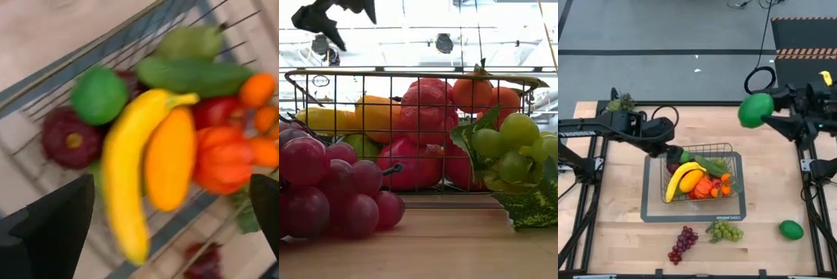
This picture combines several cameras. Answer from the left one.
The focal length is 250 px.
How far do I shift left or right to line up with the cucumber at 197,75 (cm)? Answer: Around 4 cm right.
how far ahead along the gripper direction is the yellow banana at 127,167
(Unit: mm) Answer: Roughly 116 mm ahead of the tips.
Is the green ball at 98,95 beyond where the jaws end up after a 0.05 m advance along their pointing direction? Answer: yes
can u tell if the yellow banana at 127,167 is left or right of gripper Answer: That's left.
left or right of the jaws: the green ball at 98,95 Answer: Left.
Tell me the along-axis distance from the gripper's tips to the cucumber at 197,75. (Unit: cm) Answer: The cucumber at 197,75: 18 cm.
